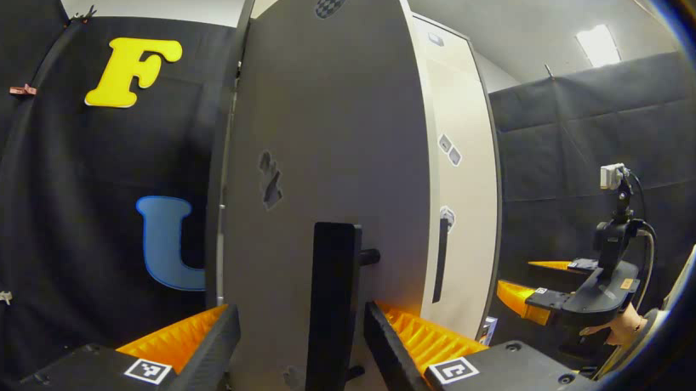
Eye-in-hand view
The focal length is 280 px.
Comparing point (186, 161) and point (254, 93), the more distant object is point (186, 161).
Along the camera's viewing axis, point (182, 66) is 71.4 centimetres out.
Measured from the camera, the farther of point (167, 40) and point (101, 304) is point (167, 40).
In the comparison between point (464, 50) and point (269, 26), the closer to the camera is point (269, 26).
